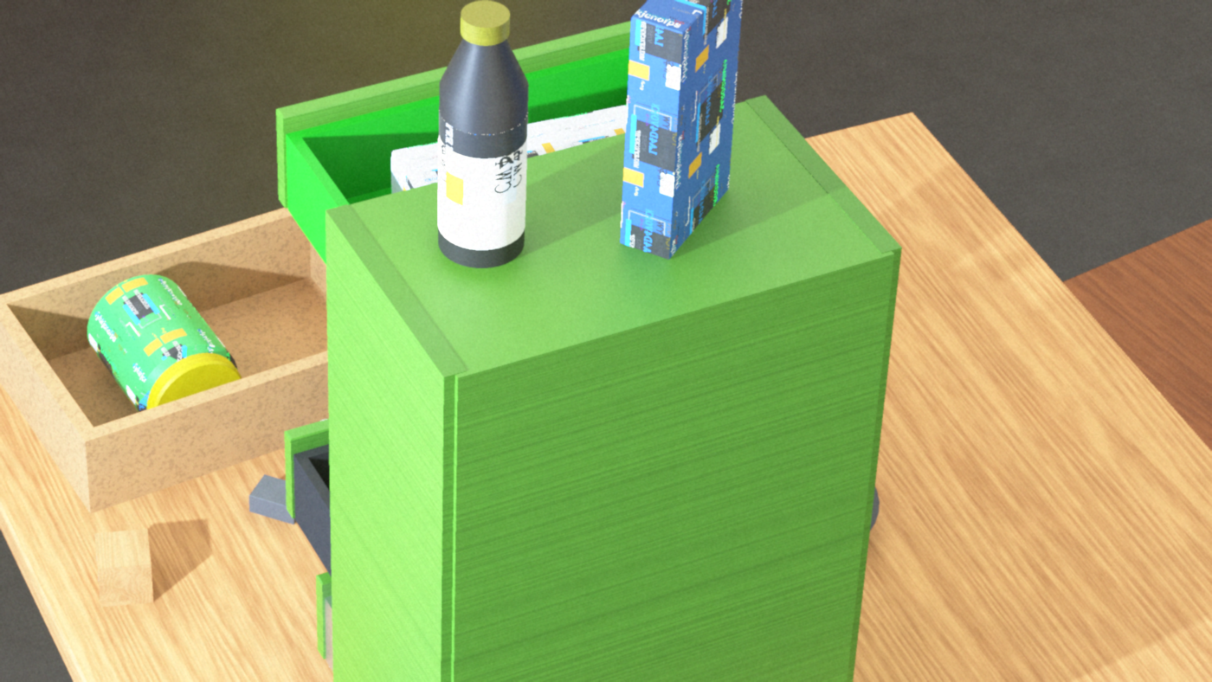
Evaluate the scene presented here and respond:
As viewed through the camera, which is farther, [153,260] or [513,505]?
[153,260]

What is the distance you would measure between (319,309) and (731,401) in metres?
0.784

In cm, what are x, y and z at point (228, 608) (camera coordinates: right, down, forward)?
(-28.9, 20.5, 271.4)

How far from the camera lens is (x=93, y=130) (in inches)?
179.78

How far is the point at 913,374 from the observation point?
2963mm

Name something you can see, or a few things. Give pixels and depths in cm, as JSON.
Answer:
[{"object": "cube", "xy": [124, 568], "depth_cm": 268.8}, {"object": "box", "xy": [678, 119], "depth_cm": 219.0}]

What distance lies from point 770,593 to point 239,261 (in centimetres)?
74.0

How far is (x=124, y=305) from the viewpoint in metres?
2.860

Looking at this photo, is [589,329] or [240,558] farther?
[240,558]

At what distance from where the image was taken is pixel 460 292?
2225mm

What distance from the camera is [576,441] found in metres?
2.241

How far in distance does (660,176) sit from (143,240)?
2253 millimetres

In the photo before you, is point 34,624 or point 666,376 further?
point 34,624

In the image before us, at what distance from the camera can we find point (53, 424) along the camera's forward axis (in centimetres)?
280.9

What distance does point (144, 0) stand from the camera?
4803 millimetres

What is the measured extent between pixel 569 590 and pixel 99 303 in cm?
70.3

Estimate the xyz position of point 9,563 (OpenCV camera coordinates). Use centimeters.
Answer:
(-66.3, 24.8, 392.6)

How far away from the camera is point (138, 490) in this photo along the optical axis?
9.197 feet
